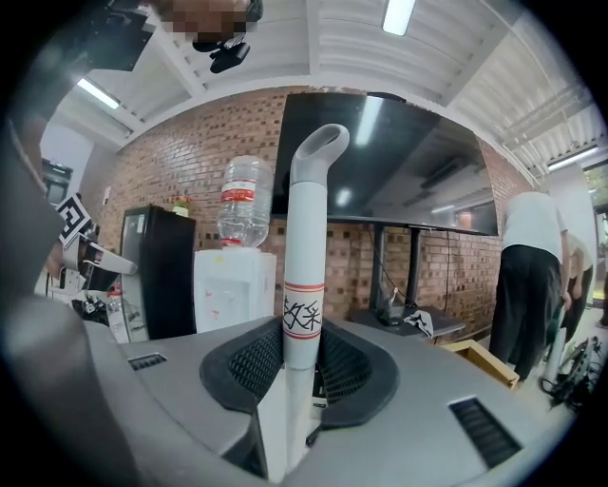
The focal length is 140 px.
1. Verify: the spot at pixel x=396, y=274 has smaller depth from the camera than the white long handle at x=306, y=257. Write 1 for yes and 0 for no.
0
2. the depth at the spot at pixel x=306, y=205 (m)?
0.06 m
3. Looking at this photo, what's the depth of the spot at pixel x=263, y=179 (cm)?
65 cm
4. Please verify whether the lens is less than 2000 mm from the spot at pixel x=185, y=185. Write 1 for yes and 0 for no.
1
